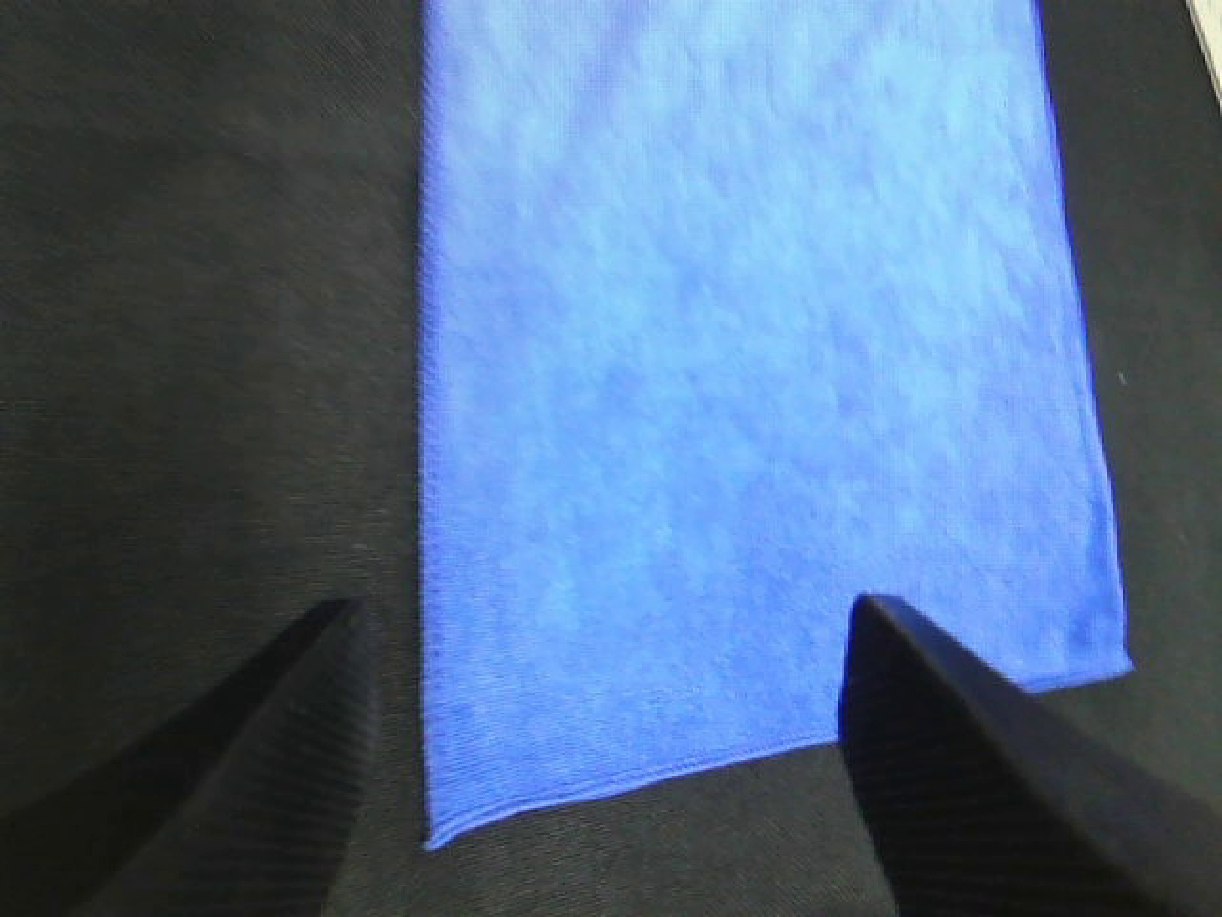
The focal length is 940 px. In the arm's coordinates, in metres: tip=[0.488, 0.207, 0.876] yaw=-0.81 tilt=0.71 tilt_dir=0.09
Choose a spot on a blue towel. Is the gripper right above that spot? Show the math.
Blue towel: pixel (757, 363)
Where the gripper would land: (328, 620)
Error right in the picture ≈ 0.146 m
Error up in the picture ≈ 0.088 m
Picture right, in the arm's axes = (cos(yaw), sin(yaw)) = (cos(-0.81), sin(-0.81)) = (0.689, -0.724)
Picture up, in the arm's axes = (-sin(yaw), cos(yaw)) = (0.724, 0.689)
Move = error right · picture right + error up · picture up = 0.146 · (0.689, -0.724) + 0.088 · (0.724, 0.689) = (0.164, -0.045) m
Goal = tip + move = (0.488, 0.207) + (0.164, -0.045) = (0.652, 0.162) m
Length of the move = √(0.164² + (-0.045)²) = 0.170 m
Lined up (within 0.02 m)? 0.170 ≥ 0.02, so no
